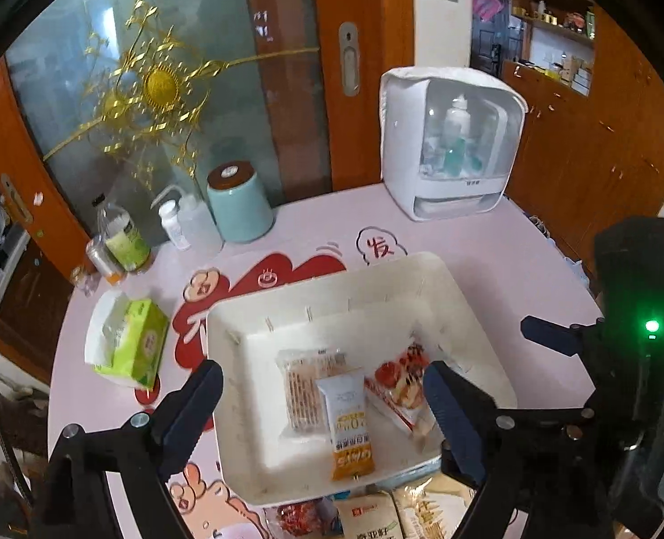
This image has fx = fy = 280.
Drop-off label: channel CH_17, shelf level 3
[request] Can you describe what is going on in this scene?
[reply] Black robot grippers reach in over a pale pink table decorated with red cartoon prints, where a shallow bin holds a few packaged foods. Bottles, a canister, a tissue pack and a white cabinet stand around it, and more packets lie at the front edge. Behind the table are wood-framed glass doors with a gold ornament and some wooden cabinets.
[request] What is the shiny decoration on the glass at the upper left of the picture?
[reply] A gold ornament with round centers
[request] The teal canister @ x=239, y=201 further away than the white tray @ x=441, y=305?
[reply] yes
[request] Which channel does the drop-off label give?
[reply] The drop-off label gives channel CH_17.
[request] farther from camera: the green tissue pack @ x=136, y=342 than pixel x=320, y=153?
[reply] no
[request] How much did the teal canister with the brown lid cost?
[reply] I can't tell its price from the photo.
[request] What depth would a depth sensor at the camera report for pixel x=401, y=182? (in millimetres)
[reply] roughly 491 millimeters
